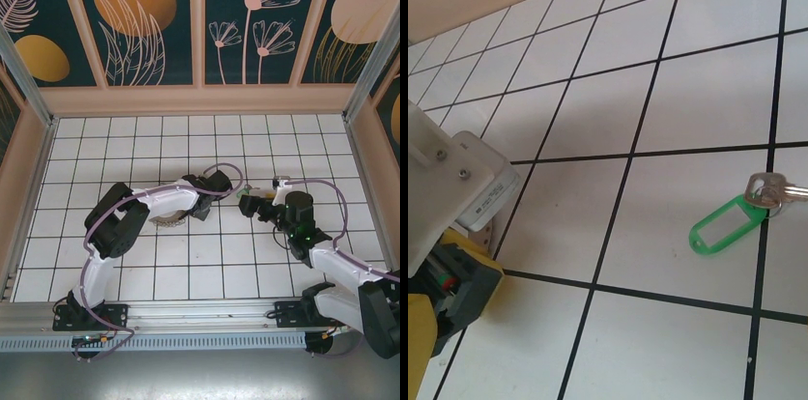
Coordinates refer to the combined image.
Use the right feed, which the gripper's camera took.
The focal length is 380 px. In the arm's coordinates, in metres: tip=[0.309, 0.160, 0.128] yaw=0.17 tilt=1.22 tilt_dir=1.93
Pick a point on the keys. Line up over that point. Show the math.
Keys: at (728, 224)
Going straight down, the gripper lands at: (743, 395)
Error right in the image ≈ 0.013 m (as if seen from straight overhead; perspective puts the point's pixel left of the landing spot)
Error up in the image ≈ 0.085 m
Image right, in the arm's axes = (cos(yaw), sin(yaw)) = (cos(0.17), sin(0.17)) = (0.986, 0.169)
Image up, in the arm's axes = (-sin(yaw), cos(yaw)) = (-0.169, 0.986)
Move = error right × image right + error up × image up = 0.013 × (0.986, 0.169) + 0.085 × (-0.169, 0.986) = (-0.002, 0.086) m
New position = tip + move = (0.309, 0.160) + (-0.002, 0.086) = (0.307, 0.246) m
Length of the move = √((-0.002)² + 0.086²) = 0.086 m
Already lined up (within 0.02 m)? 0.086 ≥ 0.02, so no
